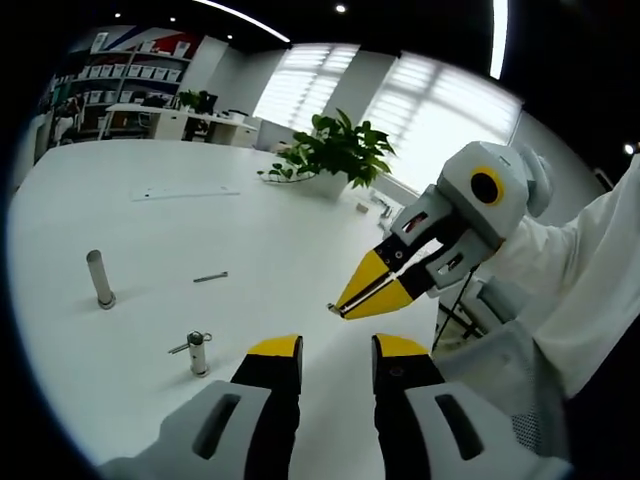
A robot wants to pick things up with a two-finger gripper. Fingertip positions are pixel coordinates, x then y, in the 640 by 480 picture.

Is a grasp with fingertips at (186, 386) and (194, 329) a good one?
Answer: Yes

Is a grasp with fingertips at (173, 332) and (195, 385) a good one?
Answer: Yes

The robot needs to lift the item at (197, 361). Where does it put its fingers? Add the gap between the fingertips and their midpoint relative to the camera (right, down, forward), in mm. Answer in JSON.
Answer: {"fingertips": [[185, 338], [192, 374]], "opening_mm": 35, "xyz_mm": [-119, 91, 125]}

